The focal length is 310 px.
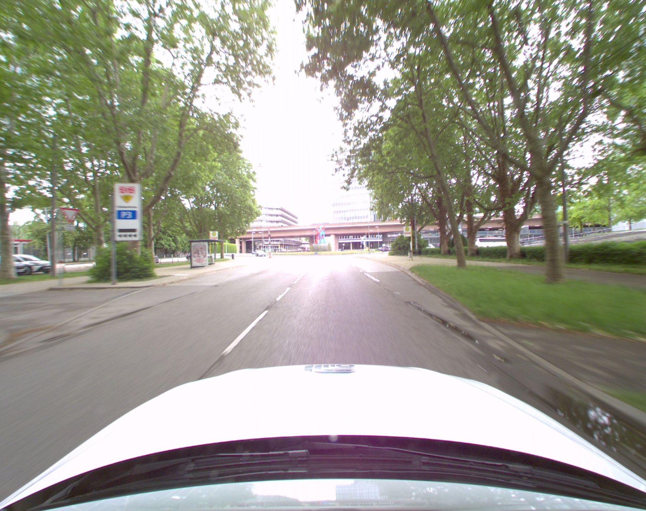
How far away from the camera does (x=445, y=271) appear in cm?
1472

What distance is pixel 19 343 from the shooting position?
5.77 meters

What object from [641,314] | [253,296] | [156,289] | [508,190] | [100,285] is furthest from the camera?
[508,190]

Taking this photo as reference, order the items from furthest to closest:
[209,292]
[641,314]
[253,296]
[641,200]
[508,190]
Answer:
[641,200]
[508,190]
[209,292]
[253,296]
[641,314]

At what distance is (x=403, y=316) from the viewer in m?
7.00

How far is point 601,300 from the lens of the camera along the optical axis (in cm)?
678

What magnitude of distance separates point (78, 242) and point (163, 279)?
138 ft

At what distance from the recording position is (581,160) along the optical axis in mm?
24668

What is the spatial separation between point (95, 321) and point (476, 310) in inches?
356

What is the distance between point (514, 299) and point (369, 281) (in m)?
8.12

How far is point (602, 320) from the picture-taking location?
17.9 ft

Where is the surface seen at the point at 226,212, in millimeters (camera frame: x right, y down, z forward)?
(-13133, -5781, 42231)

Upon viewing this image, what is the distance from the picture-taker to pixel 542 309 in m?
6.08

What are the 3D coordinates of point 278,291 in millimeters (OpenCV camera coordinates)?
(-1647, 1272, 11353)

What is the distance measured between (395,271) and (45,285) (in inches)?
771

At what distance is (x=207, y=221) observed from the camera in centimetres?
4397

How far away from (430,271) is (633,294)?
6758 millimetres

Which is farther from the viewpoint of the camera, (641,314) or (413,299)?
(413,299)

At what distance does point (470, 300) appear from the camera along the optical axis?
292 inches

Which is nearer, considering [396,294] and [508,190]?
[396,294]

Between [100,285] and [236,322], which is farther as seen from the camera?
[100,285]

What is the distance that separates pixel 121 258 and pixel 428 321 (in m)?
16.7

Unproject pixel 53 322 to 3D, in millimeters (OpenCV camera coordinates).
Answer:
(-6528, 1592, 7586)
